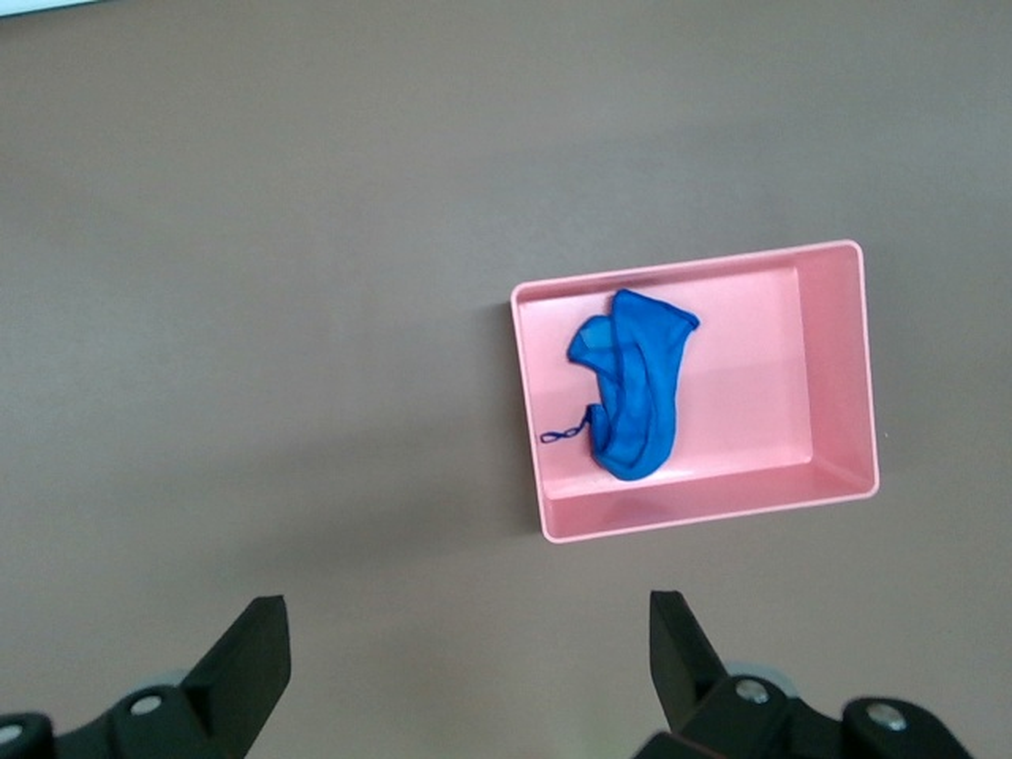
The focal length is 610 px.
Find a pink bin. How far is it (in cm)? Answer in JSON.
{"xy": [775, 386], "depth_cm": 65.7}
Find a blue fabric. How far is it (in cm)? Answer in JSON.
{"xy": [634, 347], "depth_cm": 61.7}
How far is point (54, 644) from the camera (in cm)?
66.8
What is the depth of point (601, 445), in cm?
62.9
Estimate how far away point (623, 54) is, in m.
0.619
